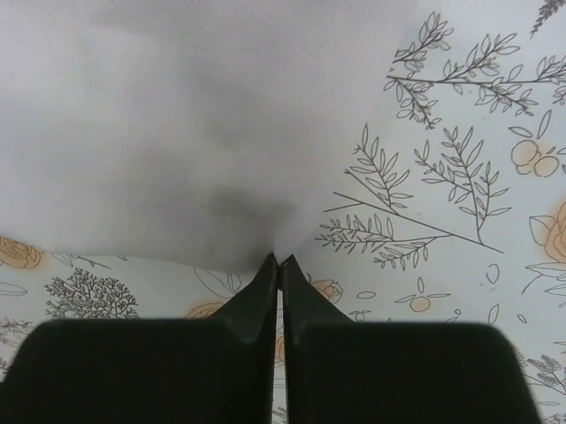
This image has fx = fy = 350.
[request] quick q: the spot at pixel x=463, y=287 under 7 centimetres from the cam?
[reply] No
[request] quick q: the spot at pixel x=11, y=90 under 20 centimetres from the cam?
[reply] Yes
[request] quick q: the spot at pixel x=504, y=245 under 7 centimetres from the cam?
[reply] No
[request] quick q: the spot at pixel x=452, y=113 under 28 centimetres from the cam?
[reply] Yes
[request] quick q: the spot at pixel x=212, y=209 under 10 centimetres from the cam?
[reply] No
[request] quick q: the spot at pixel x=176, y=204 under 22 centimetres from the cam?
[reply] Yes
